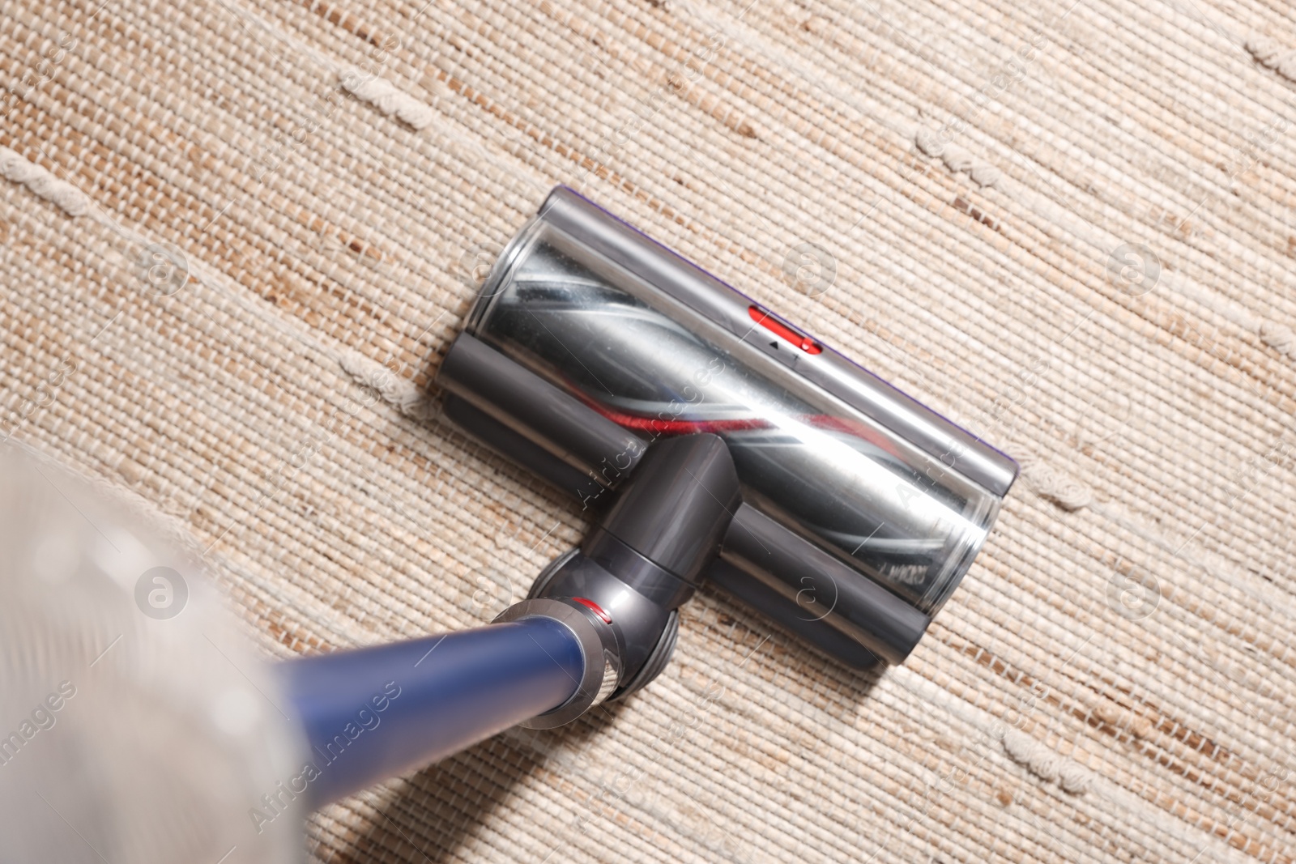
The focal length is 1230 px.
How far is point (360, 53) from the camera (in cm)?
62.3
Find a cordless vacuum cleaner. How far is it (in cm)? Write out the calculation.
Position in the image: (665, 492)
Opposite edges: (287, 669), (909, 399)
Span in the image = √((909 - 287)² + (669 - 399)²) = 678 px
True span ≈ 31.0 cm
Depth = focal length × true span / span in the image = 1230 × 31.0 / 678 = 56.2 cm
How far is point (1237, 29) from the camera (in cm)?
64.4
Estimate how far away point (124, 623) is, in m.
0.262
